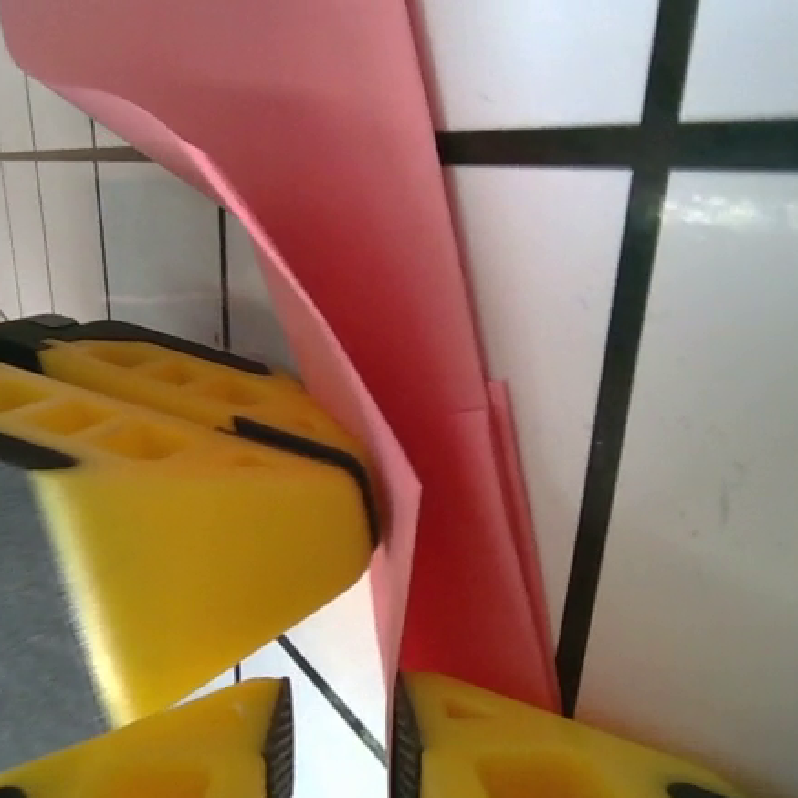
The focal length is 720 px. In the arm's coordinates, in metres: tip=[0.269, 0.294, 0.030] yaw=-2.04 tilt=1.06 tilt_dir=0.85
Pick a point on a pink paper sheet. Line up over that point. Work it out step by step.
Pink paper sheet: pixel (300, 101)
Going straight down, the gripper lands at: (445, 675)
Offset right in the picture ~ -0.028 m
Offset up in the picture ~ 0.079 m
Picture right, in the arm's axes = (cos(yaw), sin(yaw)) = (cos(-2.04), sin(-2.04)) = (-0.452, -0.892)
Picture up, in the arm's axes = (-sin(yaw), cos(yaw)) = (0.892, -0.452)
Move = offset right * picture right + offset up * picture up = -0.028 * (-0.452, -0.892) + 0.079 * (0.892, -0.452) = (0.083, -0.011) m
Goal = tip + move = (0.269, 0.294) + (0.083, -0.011) = (0.352, 0.283) m
Distance to move = sqrt(0.083**2 + (-0.011)**2) = 0.084 m
Lined up to begin with (within 0.02 m)? 0.084 >= 0.02, so no
